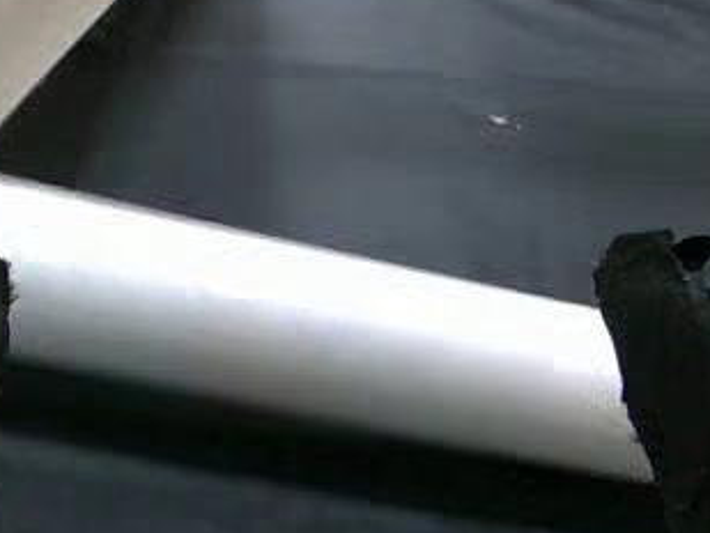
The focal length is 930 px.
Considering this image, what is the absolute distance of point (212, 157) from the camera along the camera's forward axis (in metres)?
0.273

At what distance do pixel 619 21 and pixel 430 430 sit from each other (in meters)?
0.289

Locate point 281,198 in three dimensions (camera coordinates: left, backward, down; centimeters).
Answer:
(2.1, -25.9, -1.9)

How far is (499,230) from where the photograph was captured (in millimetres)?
261

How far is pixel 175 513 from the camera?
0.548 ft

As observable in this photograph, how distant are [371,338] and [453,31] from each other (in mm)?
240

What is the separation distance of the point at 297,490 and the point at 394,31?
0.797 feet

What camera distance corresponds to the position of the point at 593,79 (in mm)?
356

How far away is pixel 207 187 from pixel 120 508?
0.375 feet

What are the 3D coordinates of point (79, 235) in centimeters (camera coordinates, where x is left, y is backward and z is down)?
(5.1, -16.6, -0.6)

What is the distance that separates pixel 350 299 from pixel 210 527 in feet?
0.156

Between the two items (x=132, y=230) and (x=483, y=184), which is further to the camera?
(x=483, y=184)

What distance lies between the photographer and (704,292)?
8.8 centimetres

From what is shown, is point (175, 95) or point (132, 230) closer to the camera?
point (132, 230)

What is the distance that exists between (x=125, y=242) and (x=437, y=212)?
116mm

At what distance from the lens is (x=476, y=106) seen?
324 mm

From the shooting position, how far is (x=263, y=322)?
0.552 ft

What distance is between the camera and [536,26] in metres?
0.393

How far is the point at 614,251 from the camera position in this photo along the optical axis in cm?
11.0

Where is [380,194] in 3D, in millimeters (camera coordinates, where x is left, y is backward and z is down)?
(-7, -268, -21)
